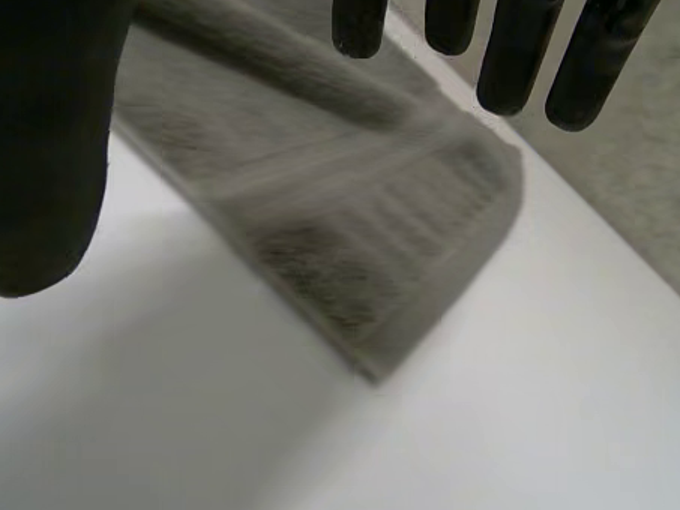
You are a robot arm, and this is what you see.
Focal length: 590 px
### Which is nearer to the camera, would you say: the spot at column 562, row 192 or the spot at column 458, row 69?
the spot at column 562, row 192

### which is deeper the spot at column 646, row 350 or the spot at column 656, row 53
the spot at column 656, row 53

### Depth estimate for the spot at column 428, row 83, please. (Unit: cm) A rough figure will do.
~58 cm

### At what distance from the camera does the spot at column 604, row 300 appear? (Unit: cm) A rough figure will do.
~46 cm

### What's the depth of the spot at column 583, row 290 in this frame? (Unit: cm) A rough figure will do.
~46 cm

